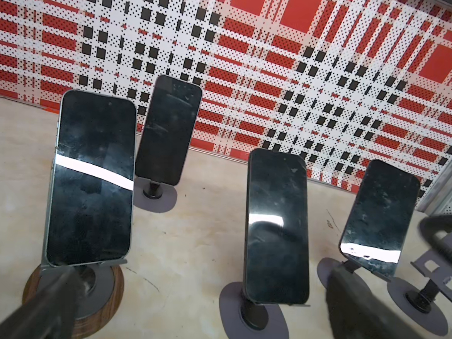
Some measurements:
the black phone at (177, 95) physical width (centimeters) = 7
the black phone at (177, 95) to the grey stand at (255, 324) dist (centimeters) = 28
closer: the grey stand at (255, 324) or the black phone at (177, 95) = grey stand
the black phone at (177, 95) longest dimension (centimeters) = 14
